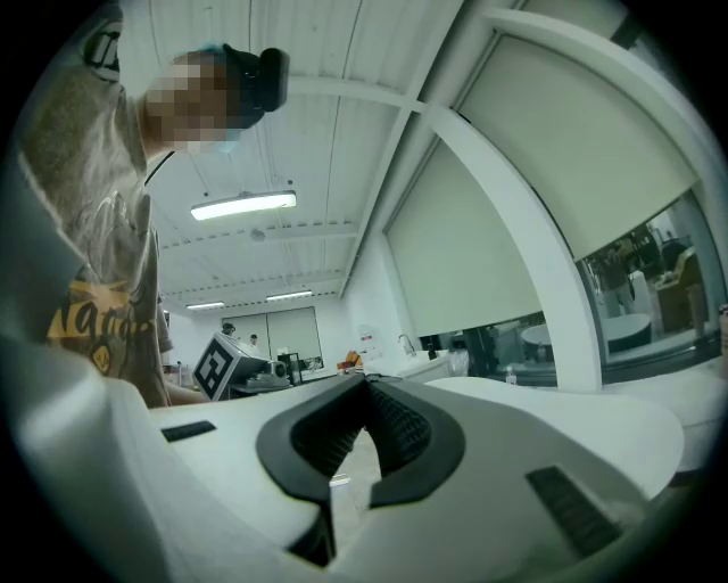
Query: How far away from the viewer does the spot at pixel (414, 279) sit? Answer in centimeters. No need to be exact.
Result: 195 cm.
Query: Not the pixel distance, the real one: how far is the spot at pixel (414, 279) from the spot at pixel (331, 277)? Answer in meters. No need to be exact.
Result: 2.66 m.
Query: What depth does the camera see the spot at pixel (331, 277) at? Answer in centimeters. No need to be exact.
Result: 420 cm.
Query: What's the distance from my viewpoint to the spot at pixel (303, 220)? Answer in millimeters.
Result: 2346 mm.
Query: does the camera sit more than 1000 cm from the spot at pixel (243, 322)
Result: No.
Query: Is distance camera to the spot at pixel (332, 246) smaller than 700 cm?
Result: Yes.
